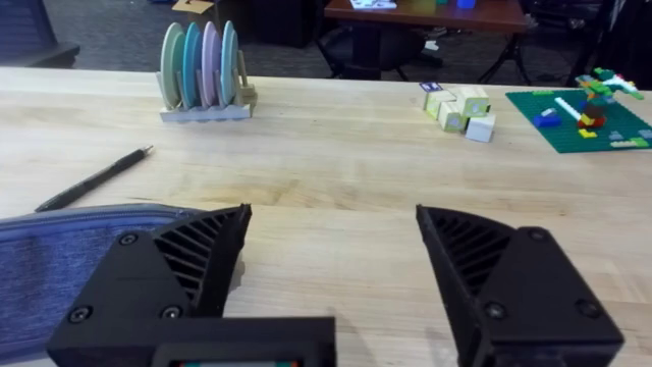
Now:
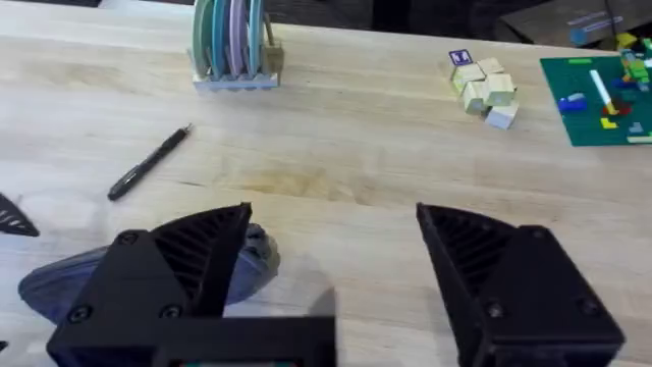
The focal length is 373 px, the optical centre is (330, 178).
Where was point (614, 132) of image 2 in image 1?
[595, 140]
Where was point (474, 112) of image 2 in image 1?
[452, 131]
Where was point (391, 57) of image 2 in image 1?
[363, 95]
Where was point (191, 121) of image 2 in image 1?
[152, 144]
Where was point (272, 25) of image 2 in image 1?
[245, 74]
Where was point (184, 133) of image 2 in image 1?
[143, 153]
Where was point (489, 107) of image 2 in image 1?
[467, 120]
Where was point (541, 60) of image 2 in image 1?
[507, 94]
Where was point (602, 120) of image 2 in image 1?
[580, 131]
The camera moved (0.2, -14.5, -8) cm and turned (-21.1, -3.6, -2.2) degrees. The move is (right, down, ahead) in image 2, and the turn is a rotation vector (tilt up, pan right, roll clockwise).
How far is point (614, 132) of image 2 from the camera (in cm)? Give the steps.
Same point in image 1: (595, 140)
Lens distortion: small
Corrected for the turn = (595, 140) rotated by (21.1, 3.6, 2.2) degrees = (670, -5)
Shift in y = -5 - 132 = -137 px
Pixels from centre = -5 - 178 = -183 px
Depth = (focal length * move down - pixels from centre * move ahead) / shift = (373 * (-14.5) - (-183) * (-8)) / (-137) = (-5408.5 - 1464) / (-137) = -6872.5 / (-137) = 50.2 cm
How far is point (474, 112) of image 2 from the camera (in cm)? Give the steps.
Same point in image 1: (452, 131)
Lens distortion: small
Corrected for the turn = (452, 131) rotated by (21.1, 3.6, 2.2) degrees = (501, -20)
Shift in y = -20 - 112 = -132 px
Pixels from centre = -20 - 178 = -198 px
Depth = (focal length * move down - pixels from centre * move ahead) / shift = (373 * (-14.5) - (-198) * (-8)) / (-132) = (-5408.5 - 1584) / (-132) = -6992.5 / (-132) = 53.0 cm
